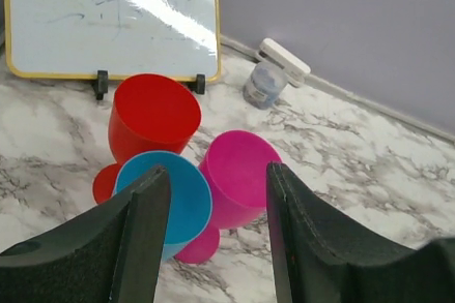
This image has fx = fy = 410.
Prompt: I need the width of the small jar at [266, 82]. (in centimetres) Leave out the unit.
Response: 5.5

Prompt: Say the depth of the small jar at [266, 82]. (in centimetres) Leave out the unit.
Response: 64.9

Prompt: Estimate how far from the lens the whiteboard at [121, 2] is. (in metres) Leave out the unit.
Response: 0.566

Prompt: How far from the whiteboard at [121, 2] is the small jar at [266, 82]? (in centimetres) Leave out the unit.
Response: 24.7

